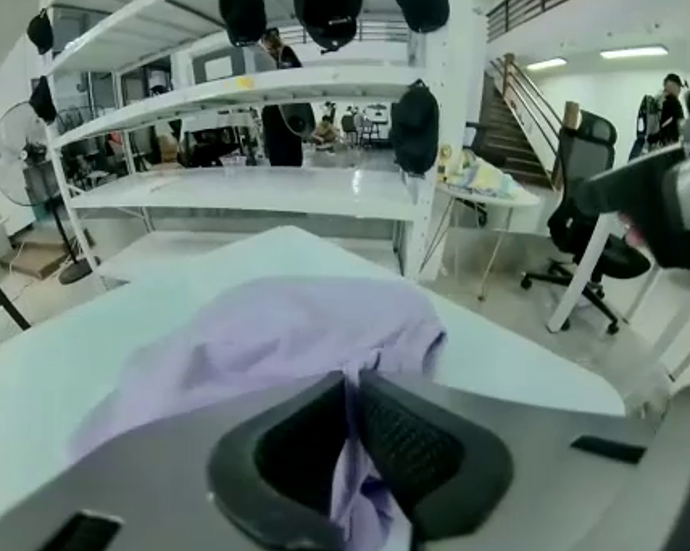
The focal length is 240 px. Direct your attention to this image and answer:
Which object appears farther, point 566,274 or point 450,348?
point 566,274

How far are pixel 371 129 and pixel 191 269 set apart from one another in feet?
17.808

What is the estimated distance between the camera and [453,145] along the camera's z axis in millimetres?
960

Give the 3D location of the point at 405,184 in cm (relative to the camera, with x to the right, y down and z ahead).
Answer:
(27.2, -40.6, 102.0)

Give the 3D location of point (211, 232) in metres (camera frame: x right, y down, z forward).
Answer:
(-0.956, -0.297, 1.596)

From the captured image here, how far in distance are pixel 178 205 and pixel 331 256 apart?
855mm

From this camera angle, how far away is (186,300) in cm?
31.0

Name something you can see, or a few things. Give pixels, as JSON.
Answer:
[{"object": "lilac fabric", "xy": [361, 484]}]

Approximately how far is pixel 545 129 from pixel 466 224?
330.0 cm

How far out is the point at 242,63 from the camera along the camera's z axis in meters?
0.685

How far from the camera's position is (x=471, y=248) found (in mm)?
1452

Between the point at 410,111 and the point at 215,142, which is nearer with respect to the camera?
the point at 410,111

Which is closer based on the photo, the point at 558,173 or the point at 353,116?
the point at 558,173

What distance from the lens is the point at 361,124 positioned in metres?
4.678

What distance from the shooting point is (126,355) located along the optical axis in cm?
22.3

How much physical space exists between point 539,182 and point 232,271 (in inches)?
162.27

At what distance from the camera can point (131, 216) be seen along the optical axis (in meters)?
1.594

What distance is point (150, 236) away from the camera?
61.27 inches
